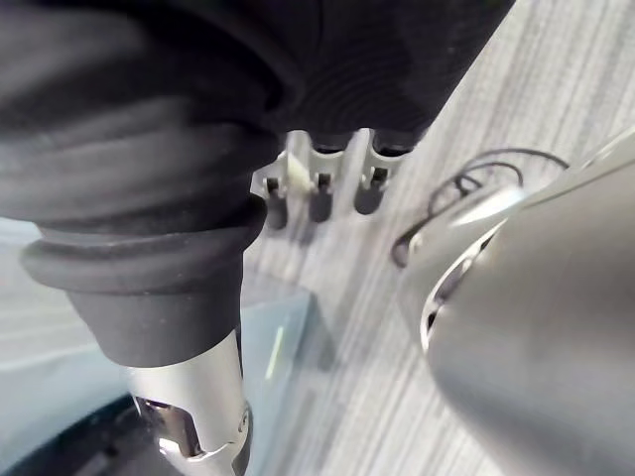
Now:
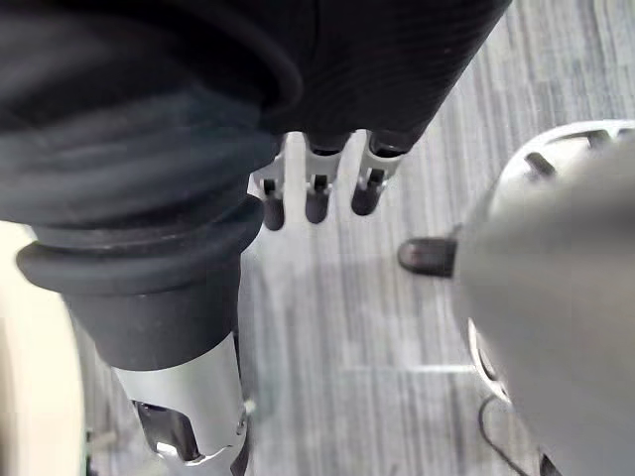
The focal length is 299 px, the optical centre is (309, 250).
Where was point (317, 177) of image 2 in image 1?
on the gripper
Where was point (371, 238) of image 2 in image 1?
[504, 50]
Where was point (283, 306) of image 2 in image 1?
hidden
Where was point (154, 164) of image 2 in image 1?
on the gripper
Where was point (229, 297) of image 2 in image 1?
on the gripper
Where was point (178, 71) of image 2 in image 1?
on the gripper
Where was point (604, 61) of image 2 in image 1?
out of view
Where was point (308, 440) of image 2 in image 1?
[341, 247]
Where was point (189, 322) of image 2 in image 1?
on the gripper
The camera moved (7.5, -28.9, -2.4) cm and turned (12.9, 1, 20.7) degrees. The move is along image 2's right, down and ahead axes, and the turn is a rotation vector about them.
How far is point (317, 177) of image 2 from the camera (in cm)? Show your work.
Same point in image 1: it moves with the camera, so can't triangulate
Depth by eye ≈ 13.9 cm
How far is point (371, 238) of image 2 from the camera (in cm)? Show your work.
Same point in image 1: (504, 50)
Lens distortion: small
Without the rotation = (504, 50) rotated by (-12.9, -1, -20.7) degrees = (412, 91)
Shift in y = 91 − 238 = -147 px
Pixels from centre = 91 − 250 = -159 px
Depth = (focal length × move down − pixels from centre × move ahead) ÷ shift = (299 × (-28.9) − (-159) × (-2.4)) ÷ (-147) = (-8641.1 − 381.6) ÷ (-147) = -9022.7 ÷ (-147) = 61.4 cm
